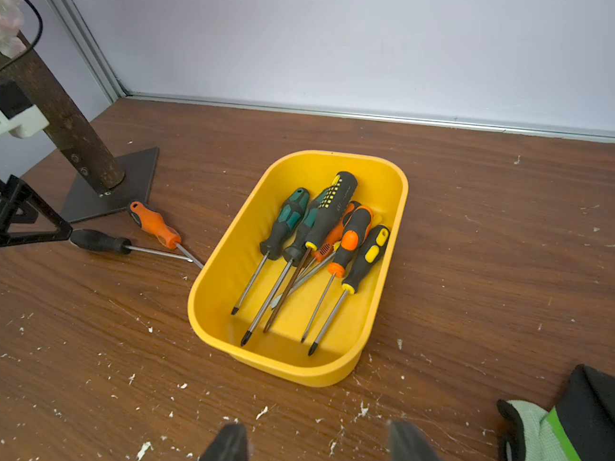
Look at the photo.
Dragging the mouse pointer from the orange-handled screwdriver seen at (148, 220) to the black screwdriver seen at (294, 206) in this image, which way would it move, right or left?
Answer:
right
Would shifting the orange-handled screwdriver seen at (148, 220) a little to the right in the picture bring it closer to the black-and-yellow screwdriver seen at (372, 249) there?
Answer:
yes
